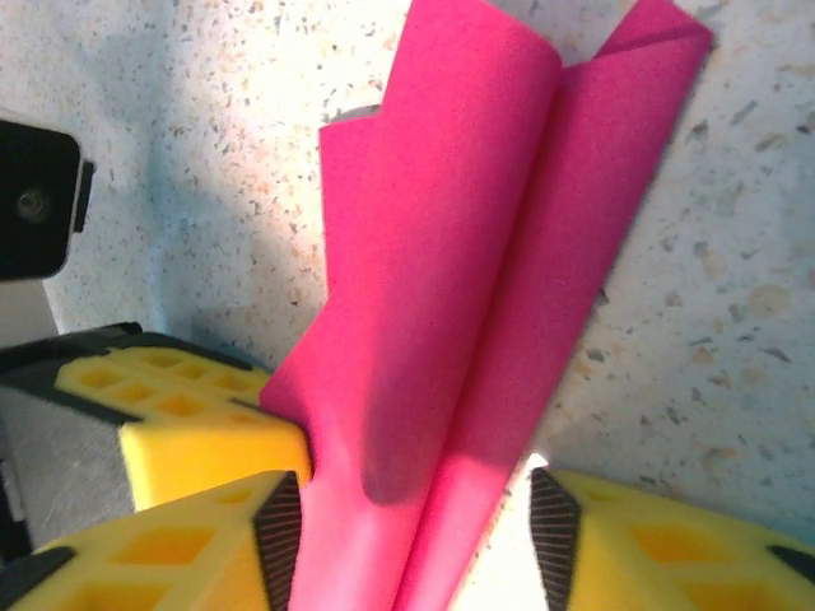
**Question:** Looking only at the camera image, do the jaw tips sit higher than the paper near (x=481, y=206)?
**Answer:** No.

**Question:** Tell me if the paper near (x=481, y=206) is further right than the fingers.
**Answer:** Yes

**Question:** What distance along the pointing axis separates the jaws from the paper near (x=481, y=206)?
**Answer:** Around 0.4 in to go.

